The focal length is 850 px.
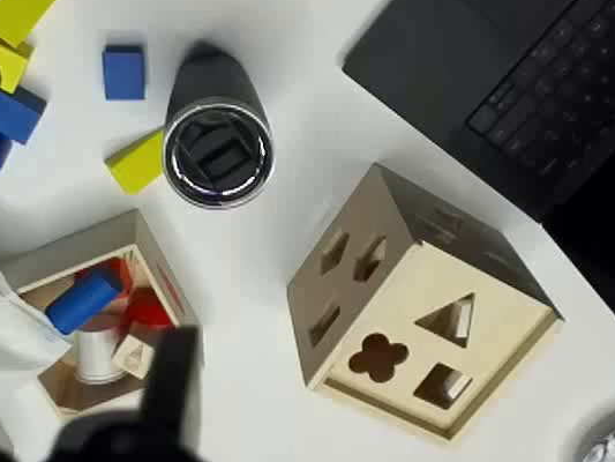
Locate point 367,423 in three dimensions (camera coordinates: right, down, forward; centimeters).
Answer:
(5.9, 19.2, 83.9)

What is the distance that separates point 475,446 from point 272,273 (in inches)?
12.05

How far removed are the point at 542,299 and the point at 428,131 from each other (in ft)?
0.54

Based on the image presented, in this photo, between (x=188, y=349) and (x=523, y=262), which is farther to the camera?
(x=523, y=262)

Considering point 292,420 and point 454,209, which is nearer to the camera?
point 454,209

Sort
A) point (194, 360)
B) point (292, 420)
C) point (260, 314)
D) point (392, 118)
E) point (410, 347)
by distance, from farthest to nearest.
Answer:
1. point (292, 420)
2. point (260, 314)
3. point (392, 118)
4. point (410, 347)
5. point (194, 360)

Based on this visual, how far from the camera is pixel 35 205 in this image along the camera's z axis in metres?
0.68

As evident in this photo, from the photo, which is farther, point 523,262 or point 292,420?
point 292,420

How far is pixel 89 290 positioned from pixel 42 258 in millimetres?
57

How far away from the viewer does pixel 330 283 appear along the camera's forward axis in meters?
0.66

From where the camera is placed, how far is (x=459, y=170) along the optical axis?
0.72 m

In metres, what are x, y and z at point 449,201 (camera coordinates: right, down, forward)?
(0.121, -0.025, 0.732)

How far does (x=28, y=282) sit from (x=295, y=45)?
0.903 ft

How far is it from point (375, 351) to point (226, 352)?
18.1cm

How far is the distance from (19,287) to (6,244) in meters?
0.06

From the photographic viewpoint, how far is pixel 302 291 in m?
0.70

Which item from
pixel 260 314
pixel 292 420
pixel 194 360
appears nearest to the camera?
pixel 194 360

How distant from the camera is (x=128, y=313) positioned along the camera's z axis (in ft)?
2.26

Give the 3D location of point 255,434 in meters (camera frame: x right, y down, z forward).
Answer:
(-0.052, 0.201, 0.826)

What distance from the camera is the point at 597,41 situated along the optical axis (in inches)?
26.64

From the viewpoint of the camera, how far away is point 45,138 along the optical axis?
2.164ft

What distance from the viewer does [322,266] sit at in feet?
2.28

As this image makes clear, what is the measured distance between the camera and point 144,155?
0.66 meters
